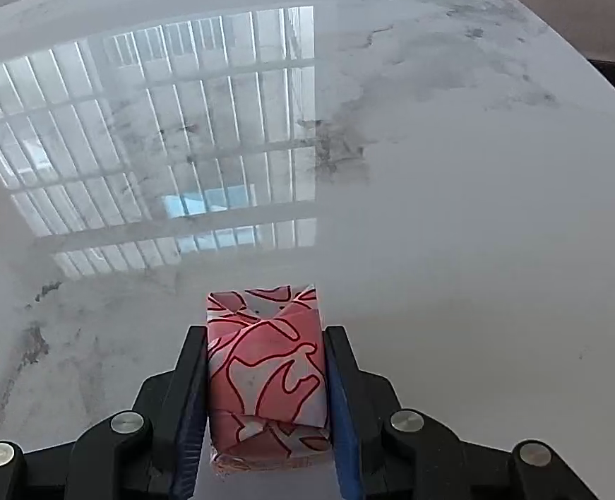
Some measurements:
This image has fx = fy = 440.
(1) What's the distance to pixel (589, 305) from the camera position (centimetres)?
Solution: 14.0cm or so.
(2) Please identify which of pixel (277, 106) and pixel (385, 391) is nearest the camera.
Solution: The closer one is pixel (385, 391).
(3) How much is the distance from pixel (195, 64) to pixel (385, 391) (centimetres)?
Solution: Best guess: 22.4cm.
